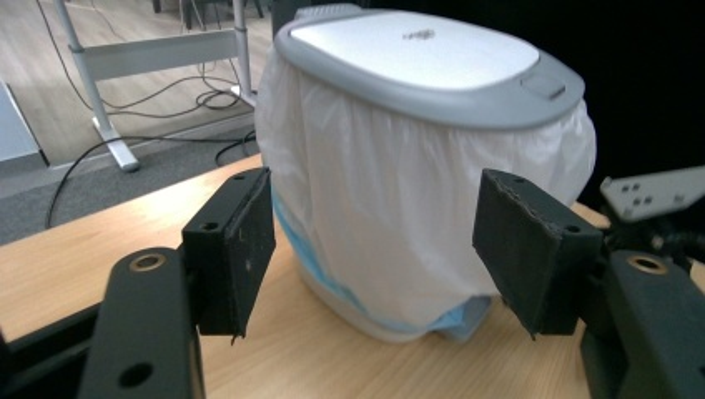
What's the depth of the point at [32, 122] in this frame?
The depth is 1.723m.
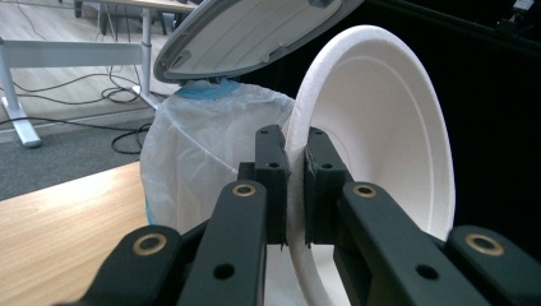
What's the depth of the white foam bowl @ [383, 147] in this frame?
The depth is 0.204m.
